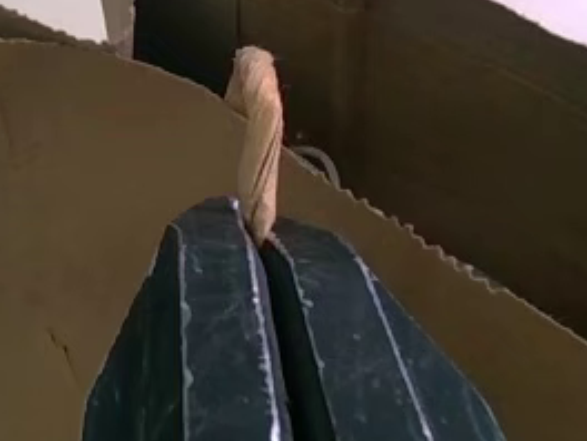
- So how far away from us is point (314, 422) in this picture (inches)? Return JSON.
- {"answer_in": 2.6}
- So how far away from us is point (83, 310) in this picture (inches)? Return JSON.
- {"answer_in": 5.8}
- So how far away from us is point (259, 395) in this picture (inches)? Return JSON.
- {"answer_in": 2.5}
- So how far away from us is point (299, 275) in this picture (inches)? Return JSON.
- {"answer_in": 3.1}
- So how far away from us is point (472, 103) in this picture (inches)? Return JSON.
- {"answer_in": 5.5}
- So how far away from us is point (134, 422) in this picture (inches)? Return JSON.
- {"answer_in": 2.5}
